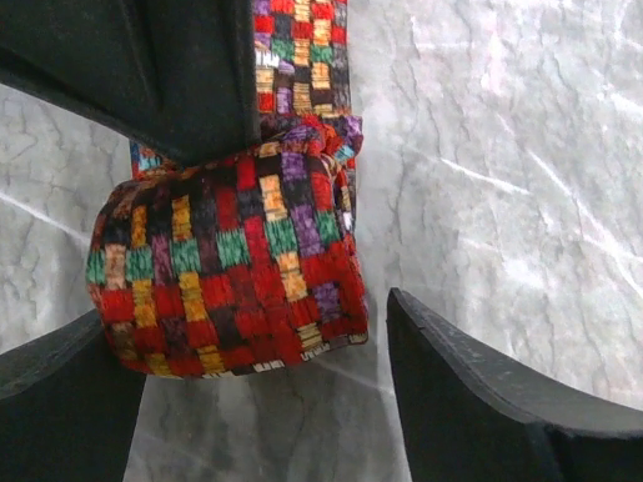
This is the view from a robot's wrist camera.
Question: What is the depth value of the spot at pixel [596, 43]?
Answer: I'd estimate 19.8 centimeters.

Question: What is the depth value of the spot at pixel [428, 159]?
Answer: I'd estimate 17.9 centimeters.

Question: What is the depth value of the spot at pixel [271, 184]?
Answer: I'd estimate 10.2 centimeters.

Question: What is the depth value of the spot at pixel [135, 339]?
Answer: I'd estimate 10.6 centimeters.

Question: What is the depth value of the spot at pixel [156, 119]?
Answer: I'd estimate 11.4 centimeters.

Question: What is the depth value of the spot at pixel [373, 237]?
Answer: I'd estimate 17.1 centimeters.

